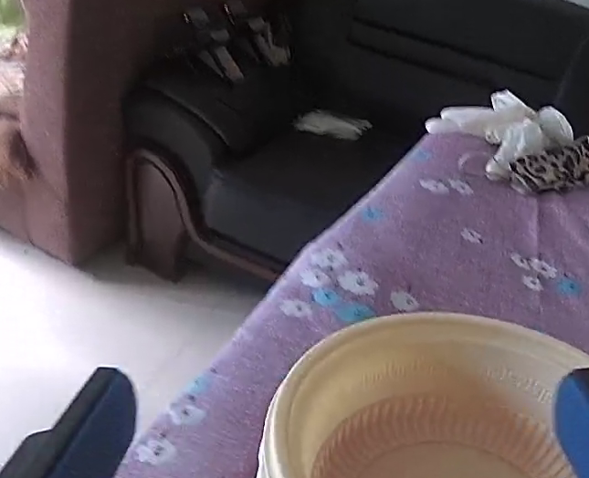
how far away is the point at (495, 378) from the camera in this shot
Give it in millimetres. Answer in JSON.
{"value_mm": 211}
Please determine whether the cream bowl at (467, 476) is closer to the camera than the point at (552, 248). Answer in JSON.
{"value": true}
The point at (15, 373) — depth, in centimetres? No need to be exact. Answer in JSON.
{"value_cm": 120}
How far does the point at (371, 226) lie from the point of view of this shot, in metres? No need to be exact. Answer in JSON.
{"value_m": 0.47}
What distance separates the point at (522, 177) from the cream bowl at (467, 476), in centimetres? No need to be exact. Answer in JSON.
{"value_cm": 45}
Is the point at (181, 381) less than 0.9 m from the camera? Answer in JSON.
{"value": false}
